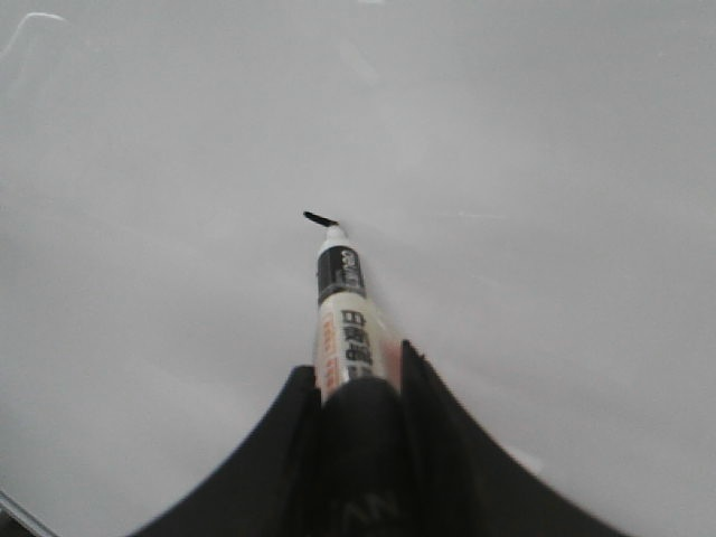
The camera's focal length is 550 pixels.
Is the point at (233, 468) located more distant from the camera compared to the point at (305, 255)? no
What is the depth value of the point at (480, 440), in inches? 3.3 inches
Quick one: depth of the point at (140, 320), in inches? 10.8 inches
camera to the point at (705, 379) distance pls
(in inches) 7.3 inches
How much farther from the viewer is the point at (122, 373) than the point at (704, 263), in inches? 3.9 inches
